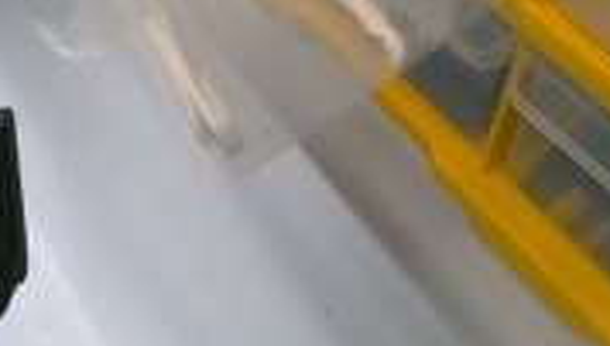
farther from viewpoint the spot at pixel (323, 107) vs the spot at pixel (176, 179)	The spot at pixel (176, 179).
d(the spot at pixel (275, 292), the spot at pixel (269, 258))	0.014 m.
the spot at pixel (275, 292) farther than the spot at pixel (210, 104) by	0.137 m.
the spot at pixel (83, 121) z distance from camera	0.324 m.
